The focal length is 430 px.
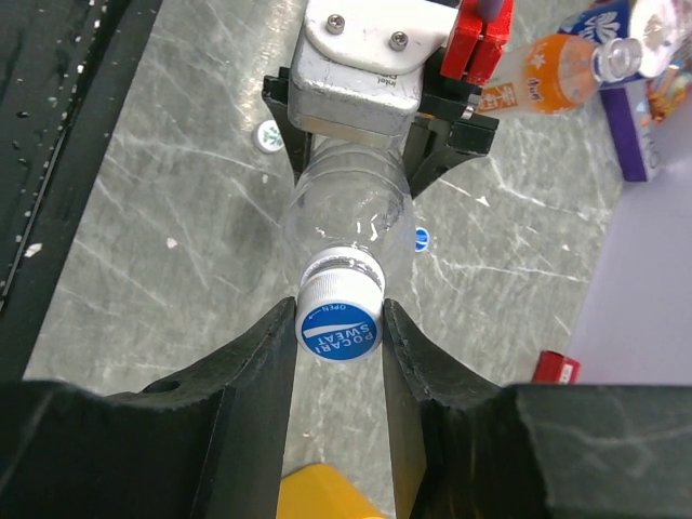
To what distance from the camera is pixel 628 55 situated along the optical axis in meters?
0.32

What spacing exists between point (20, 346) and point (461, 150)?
1.237ft

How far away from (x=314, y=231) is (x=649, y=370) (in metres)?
0.64

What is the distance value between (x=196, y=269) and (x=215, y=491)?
0.36 metres

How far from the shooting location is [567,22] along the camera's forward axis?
57.5 cm

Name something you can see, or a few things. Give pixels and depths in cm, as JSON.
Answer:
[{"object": "white cap", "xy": [265, 134], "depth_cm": 40.5}, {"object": "blue-and-white bottle cap", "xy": [338, 322], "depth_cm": 13.5}]

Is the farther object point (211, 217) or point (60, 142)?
point (211, 217)

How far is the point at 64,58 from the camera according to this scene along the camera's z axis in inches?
12.93

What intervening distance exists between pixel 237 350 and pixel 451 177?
47.5cm

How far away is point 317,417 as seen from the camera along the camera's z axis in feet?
1.61

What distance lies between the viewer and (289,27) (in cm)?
40.7

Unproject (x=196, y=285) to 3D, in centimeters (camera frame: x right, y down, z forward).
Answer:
(-15.0, 2.7, 40.3)

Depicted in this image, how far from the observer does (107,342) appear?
374 mm

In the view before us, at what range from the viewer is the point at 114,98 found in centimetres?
35.0

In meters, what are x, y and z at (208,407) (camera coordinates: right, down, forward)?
(-0.022, 0.022, 0.062)

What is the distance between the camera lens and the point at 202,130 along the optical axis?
1.262ft

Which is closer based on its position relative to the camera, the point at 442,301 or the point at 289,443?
the point at 289,443

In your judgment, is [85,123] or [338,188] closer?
[338,188]
